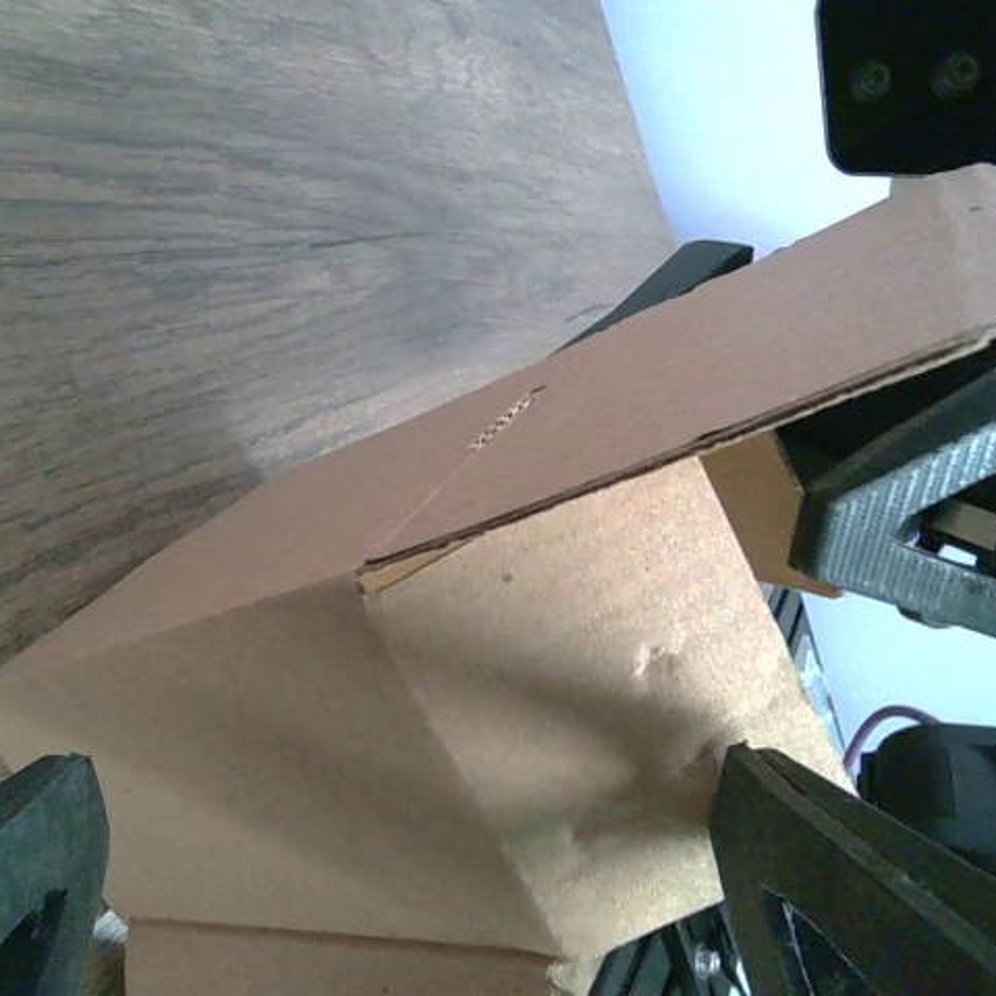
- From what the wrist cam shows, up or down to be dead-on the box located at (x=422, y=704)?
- Up
